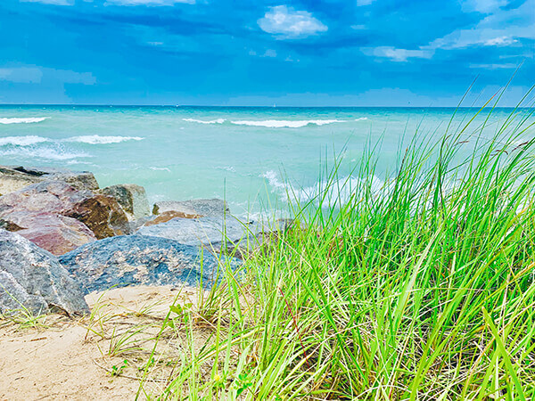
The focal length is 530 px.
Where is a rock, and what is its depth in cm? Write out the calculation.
Pixel: (142, 264)
Opposite edges: (60, 260), (238, 264)
Apparent size = √((238 - 60)² + (264 - 260)²) = 178 px
Actual size ≈ 135.0 cm
Distance from the camera = focal length × actual size / apparent size = 530 × 135.0 / 178 = 402.0 cm
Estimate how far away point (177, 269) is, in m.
3.991
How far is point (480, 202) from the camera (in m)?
2.824
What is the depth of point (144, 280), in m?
3.856
